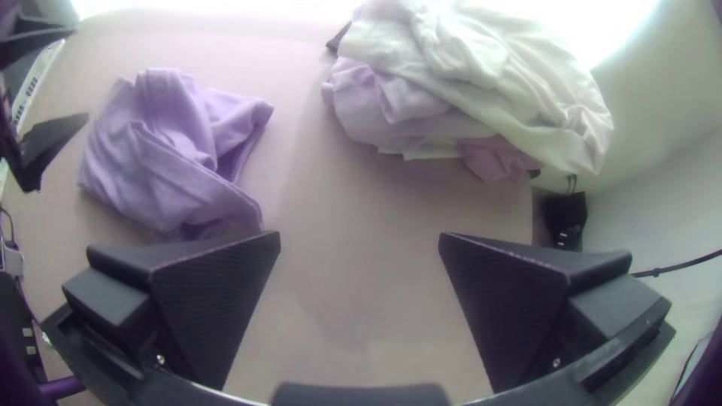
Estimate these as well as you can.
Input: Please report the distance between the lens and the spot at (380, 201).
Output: 280 millimetres
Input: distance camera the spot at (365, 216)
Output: 272 millimetres
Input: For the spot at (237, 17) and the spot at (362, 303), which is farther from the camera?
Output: The spot at (237, 17)
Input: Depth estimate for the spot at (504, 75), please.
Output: 204 millimetres
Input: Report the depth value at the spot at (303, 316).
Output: 227 millimetres
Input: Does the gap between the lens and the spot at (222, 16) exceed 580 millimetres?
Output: No
